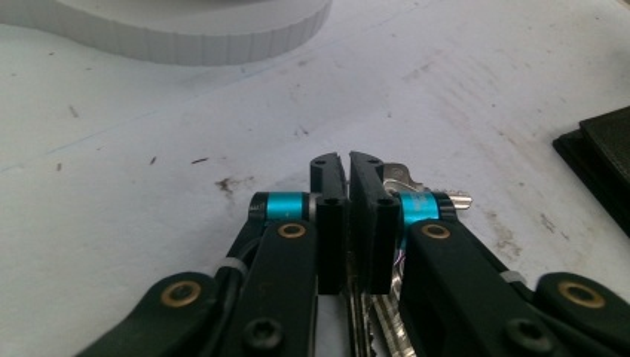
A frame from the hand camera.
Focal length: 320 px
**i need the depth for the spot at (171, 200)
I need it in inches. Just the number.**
4.1

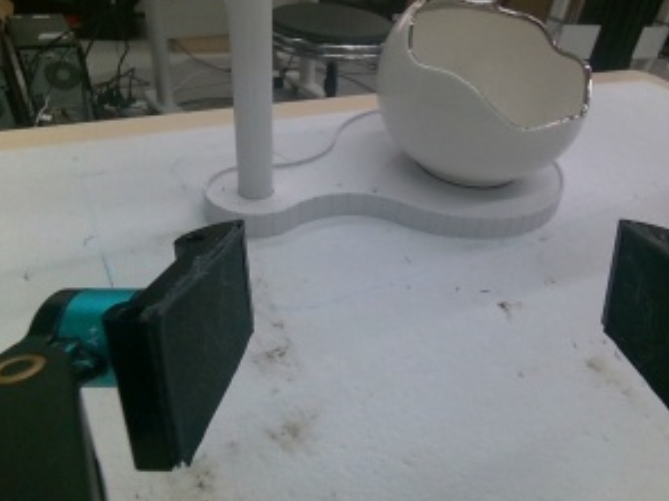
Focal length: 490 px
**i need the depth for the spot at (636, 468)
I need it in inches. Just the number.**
7.1

